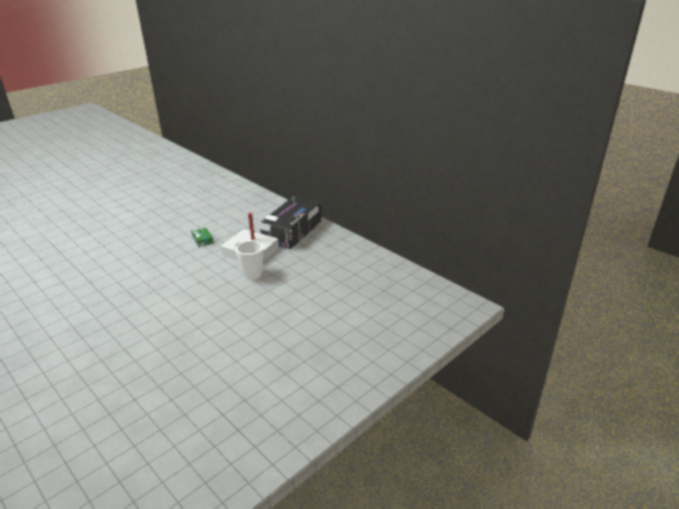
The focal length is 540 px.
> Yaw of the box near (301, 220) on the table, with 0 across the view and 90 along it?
63 deg
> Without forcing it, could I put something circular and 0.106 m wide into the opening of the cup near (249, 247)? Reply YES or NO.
NO
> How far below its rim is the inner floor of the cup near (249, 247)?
0.065 m
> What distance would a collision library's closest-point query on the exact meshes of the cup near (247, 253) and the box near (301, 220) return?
0.095 m
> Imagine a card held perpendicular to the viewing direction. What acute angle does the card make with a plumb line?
32 deg
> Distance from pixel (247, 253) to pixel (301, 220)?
0.169 m
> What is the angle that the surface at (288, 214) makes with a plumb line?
90 deg
